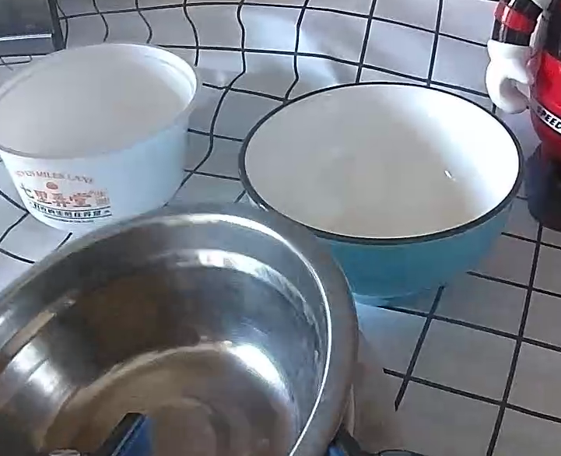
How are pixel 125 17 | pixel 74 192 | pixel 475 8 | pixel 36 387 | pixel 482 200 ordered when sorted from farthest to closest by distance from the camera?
1. pixel 125 17
2. pixel 475 8
3. pixel 74 192
4. pixel 482 200
5. pixel 36 387

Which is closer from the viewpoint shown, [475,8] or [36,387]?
[36,387]

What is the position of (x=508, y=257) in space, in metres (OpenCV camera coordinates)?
(0.129, 0.015, 0.312)

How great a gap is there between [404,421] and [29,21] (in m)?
0.380

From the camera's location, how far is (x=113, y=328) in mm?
186

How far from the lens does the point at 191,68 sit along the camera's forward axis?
0.369 meters

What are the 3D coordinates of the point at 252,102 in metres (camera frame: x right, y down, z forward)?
(-0.019, -0.090, 0.409)

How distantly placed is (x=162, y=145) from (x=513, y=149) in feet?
0.628

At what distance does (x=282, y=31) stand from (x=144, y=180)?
5.89 inches

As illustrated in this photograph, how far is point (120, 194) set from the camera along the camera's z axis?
33.5 centimetres

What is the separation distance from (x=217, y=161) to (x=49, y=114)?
0.412 ft

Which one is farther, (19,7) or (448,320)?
(19,7)

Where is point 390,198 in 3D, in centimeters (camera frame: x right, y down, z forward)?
(6.0, -1.7, 31.4)

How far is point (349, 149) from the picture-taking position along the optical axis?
0.322 meters

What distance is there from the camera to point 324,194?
1.022 ft

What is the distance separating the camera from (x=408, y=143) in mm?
318

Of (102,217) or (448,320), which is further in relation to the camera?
(102,217)

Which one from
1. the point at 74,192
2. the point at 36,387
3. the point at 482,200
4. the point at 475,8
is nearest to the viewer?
the point at 36,387

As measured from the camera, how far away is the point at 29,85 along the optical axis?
376mm

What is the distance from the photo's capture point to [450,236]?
0.225 meters

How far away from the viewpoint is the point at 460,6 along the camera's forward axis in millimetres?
384

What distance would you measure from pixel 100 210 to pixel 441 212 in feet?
0.648
